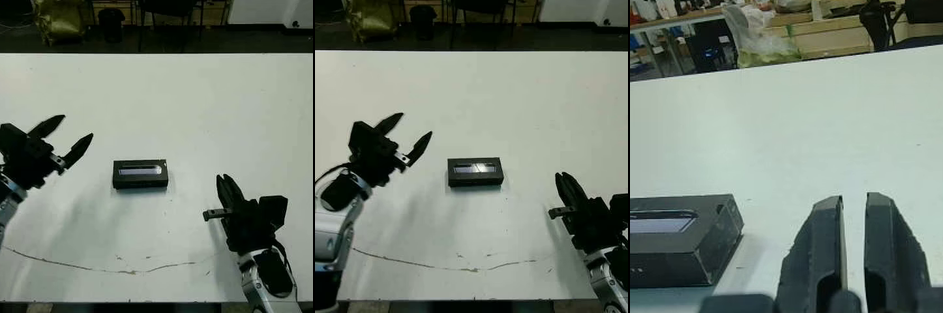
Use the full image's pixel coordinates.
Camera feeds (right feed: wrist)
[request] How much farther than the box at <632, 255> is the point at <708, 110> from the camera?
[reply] 33.5 cm
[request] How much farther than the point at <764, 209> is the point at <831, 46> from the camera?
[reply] 239.7 cm
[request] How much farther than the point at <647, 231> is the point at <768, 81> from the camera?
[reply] 40.2 cm
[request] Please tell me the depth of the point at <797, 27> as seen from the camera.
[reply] 271.8 cm
